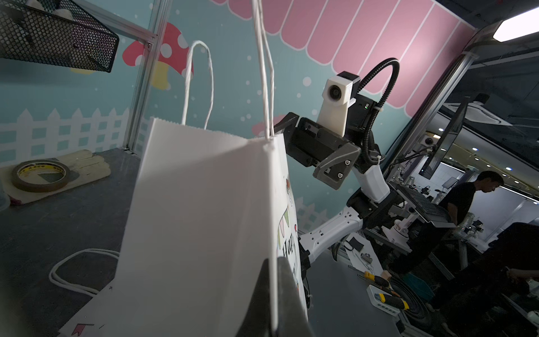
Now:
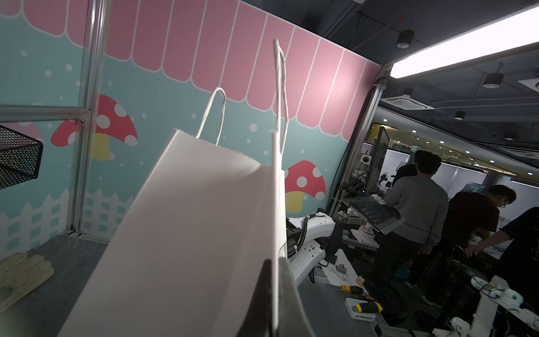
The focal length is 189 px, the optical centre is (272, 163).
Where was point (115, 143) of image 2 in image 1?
[173, 74]
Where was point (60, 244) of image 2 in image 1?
[117, 155]
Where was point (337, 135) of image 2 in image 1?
[399, 107]
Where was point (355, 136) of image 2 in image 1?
[421, 114]
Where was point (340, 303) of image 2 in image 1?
[361, 288]
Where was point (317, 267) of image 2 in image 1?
[341, 247]
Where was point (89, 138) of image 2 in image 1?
[152, 64]
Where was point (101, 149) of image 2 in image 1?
[160, 78]
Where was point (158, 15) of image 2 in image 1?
out of view
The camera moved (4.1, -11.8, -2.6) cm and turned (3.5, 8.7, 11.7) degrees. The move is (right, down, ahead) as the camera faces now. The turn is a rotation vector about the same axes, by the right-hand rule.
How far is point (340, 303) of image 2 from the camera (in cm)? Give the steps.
Same point in image 1: (361, 288)
Lens distortion: small, but non-square pixels can throw off triangulation
Estimated depth ~ 79.2 cm
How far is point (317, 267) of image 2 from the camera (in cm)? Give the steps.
Same point in image 1: (341, 247)
Lens distortion: small, but non-square pixels can throw off triangulation
Estimated depth ~ 96.3 cm
